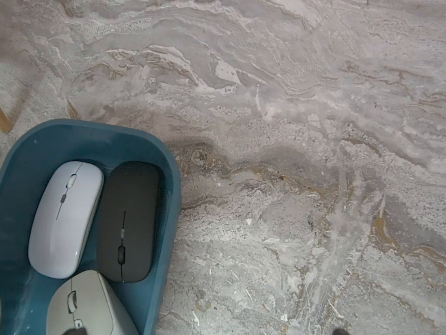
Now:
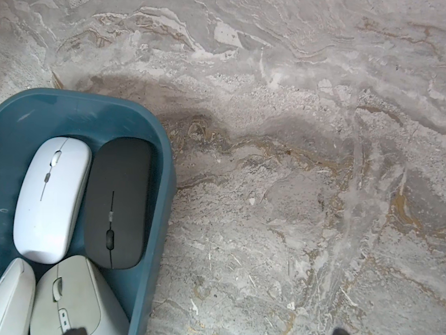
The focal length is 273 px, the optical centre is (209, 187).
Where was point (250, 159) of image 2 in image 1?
[247, 184]
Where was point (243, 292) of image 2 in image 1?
[240, 305]
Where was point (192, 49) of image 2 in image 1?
[195, 84]
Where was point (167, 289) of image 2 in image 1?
[171, 302]
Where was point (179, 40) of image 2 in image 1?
[184, 75]
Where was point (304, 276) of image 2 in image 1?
[296, 290]
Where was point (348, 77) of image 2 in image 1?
[333, 112]
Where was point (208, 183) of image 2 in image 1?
[209, 204]
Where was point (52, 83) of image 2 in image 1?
[67, 111]
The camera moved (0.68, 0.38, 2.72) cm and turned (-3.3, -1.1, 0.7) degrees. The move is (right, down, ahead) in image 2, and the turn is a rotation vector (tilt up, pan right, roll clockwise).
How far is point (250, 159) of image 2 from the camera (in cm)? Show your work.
Same point in image 1: (247, 184)
Lens distortion: small
Corrected for the turn = (247, 184) rotated by (3.3, 1.1, -0.7) degrees = (252, 168)
Disparity in y = 168 - 159 = 9 px, too small to triangulate
Estimated depth ≈ 25.4 cm
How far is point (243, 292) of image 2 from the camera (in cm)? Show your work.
Same point in image 1: (240, 305)
Lens distortion: small, but non-square pixels can throw off triangulation
Estimated depth ≈ 23.3 cm
